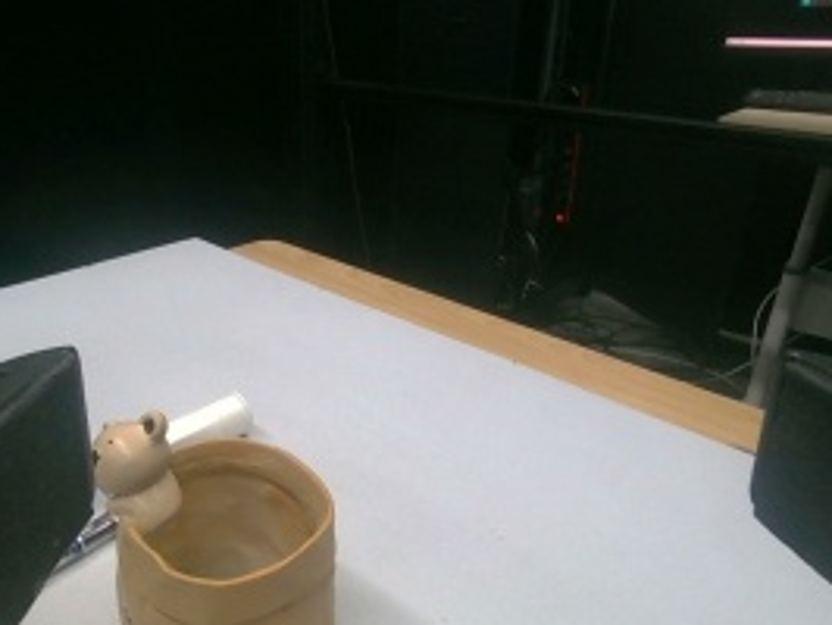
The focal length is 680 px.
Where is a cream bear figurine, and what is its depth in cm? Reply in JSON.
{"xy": [136, 476], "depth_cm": 22.0}
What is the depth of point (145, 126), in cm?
125.8
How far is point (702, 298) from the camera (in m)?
1.723
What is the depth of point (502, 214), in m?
1.701
